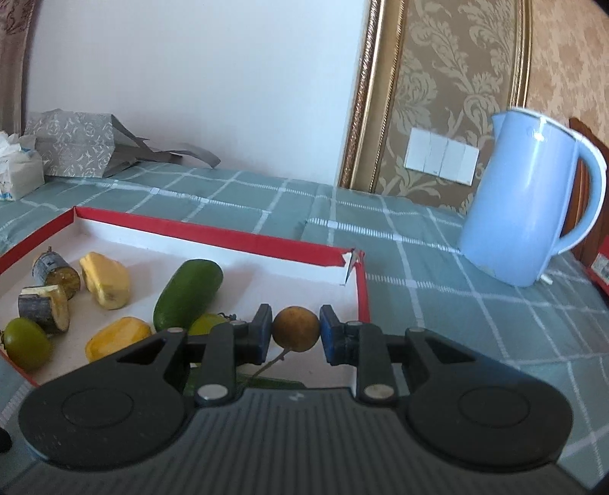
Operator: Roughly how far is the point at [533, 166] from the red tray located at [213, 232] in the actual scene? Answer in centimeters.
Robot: 39.0 cm.
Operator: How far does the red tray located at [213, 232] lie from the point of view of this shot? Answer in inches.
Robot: 9.9 in.
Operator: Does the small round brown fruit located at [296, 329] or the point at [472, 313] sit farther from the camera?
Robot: The point at [472, 313].
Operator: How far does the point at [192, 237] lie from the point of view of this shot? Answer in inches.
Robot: 10.0 in.
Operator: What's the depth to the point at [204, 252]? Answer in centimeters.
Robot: 25.3 cm.
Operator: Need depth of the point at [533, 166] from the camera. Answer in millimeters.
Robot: 259 mm.
